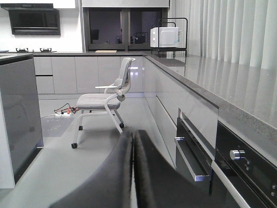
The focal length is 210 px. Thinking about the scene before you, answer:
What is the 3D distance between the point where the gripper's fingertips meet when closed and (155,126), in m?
2.553

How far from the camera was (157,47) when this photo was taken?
2.771 m

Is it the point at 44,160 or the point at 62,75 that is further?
the point at 62,75

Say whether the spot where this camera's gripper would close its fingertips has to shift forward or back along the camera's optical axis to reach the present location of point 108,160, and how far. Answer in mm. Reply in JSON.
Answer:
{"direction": "back", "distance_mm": 37}

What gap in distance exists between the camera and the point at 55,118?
2944 mm

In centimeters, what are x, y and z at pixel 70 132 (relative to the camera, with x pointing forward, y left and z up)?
(250.3, 72.9, -44.6)

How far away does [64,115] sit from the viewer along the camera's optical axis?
10.073 feet

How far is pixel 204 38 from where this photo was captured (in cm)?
250.5

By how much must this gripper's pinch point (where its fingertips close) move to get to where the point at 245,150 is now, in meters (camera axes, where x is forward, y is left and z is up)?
(0.528, -0.335, -0.140)

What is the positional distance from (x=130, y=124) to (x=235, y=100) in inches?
81.46

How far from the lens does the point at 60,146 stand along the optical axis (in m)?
2.173

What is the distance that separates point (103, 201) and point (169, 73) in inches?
62.02

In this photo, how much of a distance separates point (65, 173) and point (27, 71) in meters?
0.916

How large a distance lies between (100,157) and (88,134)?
1.739ft

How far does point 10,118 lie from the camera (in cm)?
155.8

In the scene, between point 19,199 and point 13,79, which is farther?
point 13,79

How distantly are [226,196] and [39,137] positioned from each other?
1.838m

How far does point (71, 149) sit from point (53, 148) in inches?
7.22

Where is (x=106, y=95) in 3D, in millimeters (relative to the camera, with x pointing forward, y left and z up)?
(2444, 310, -11)

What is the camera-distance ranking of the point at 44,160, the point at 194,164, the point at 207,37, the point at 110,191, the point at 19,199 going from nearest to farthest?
the point at 110,191 → the point at 194,164 → the point at 19,199 → the point at 44,160 → the point at 207,37

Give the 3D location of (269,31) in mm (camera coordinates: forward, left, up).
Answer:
(1437, -906, 417)

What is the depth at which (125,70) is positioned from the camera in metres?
2.111

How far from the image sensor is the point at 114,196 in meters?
0.061

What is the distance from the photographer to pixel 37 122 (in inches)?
81.33

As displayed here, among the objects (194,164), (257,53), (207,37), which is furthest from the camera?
(207,37)

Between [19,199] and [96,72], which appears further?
[96,72]

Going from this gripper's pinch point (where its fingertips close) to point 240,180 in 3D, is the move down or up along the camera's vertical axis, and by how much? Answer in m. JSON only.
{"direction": "down", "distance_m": 0.244}
